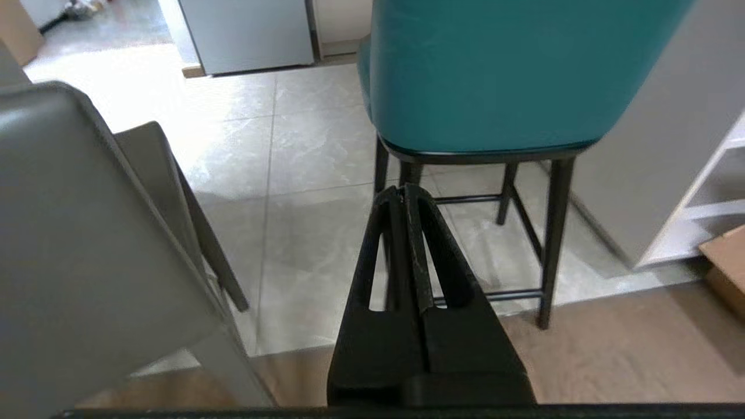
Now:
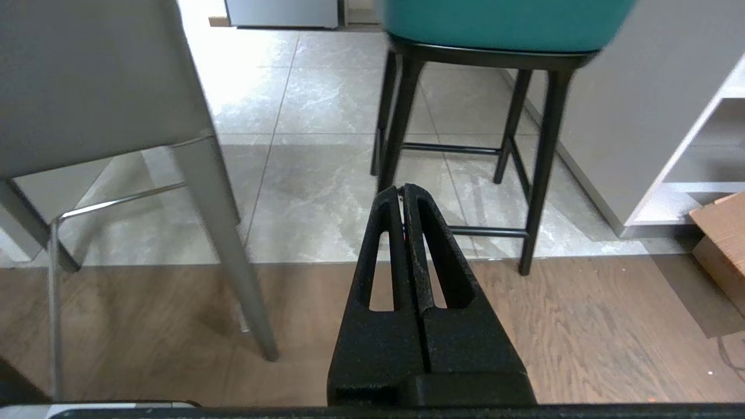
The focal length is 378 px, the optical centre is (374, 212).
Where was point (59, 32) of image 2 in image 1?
[59, 312]
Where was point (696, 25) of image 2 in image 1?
[688, 75]
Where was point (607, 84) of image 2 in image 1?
hidden
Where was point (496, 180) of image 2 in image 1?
[499, 222]
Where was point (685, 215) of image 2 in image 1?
[696, 248]
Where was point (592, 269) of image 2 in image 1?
[610, 312]
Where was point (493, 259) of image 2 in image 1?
[510, 314]
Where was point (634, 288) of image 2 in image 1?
[655, 328]
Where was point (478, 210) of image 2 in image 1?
[486, 259]
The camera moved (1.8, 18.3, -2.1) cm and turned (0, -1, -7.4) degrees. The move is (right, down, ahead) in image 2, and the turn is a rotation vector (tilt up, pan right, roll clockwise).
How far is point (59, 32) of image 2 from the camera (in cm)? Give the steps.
Same point in image 1: (59, 312)
Lens distortion: small
With the camera's turn undone = (59, 312) rotated by (0, 1, 7.4) degrees = (60, 270)
Shift in y = 270 - 32 = 238 px
Pixels from centre = 270 - 212 = 58 px
Depth = (focal length × move down - pixels from centre × move ahead) / shift = (378 × 18.3 - 58 × (-2.1)) / 238 = (6917.4 - (-121.8)) / 238 = 7039.2 / 238 = 29.6 cm
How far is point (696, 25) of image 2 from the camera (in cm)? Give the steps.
Same point in image 1: (688, 75)
Lens distortion: small
With the camera's turn undone = (688, 75) rotated by (0, 1, 7.4) degrees = (715, 116)
Shift in y = 116 - 25 = 91 px
Pixels from centre = 116 - 212 = -96 px
Depth = (focal length × move down - pixels from centre × move ahead) / shift = (378 × 18.3 - (-96) × (-2.1)) / 91 = (6917.4 - 201.6) / 91 = 6715.8 / 91 = 73.8 cm
